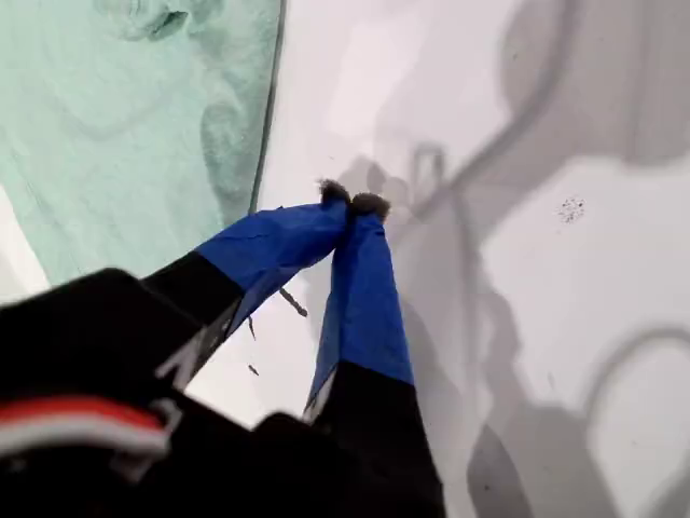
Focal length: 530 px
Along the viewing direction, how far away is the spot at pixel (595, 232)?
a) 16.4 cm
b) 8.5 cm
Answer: a) 16.4 cm
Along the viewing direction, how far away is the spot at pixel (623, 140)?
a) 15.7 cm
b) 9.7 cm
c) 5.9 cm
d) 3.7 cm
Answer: a) 15.7 cm
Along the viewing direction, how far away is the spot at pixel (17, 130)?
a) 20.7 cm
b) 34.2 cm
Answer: b) 34.2 cm
